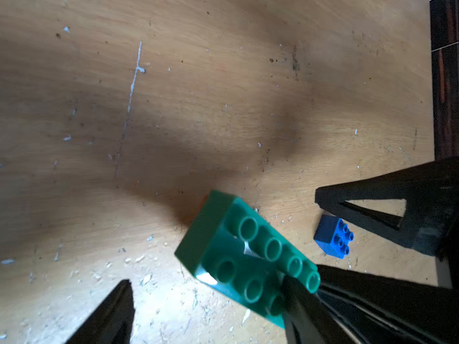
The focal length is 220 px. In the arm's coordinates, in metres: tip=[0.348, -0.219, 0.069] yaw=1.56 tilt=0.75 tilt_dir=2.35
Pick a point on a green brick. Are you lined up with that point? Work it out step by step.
Green brick: pixel (231, 250)
Where the gripper would land, going straight down: (152, 249)
Offset right in the image ≈ 0.005 m
Offset up in the image ≈ 0.019 m
Image right, in the arm's axes = (cos(yaw), sin(yaw)) = (cos(1.56), sin(1.56)) = (0.011, 1.000)
Image up, in the arm's axes = (-sin(yaw), cos(yaw)) = (-1.000, 0.011)
Move = offset right * image right + offset up * image up = 0.005 * (0.011, 1.000) + 0.019 * (-1.000, 0.011) = (-0.019, 0.005) m
Target = tip + move = (0.348, -0.219) + (-0.019, 0.005) = (0.329, -0.214) m
Length of the move = sqrt((-0.019)^2 + 0.005^2) = 0.01965 m
Lined up (within 0.02 m)? 0.01965 < 0.02, so yes
